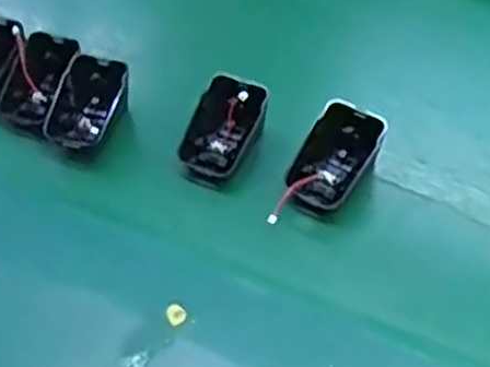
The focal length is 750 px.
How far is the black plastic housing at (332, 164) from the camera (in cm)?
47.7
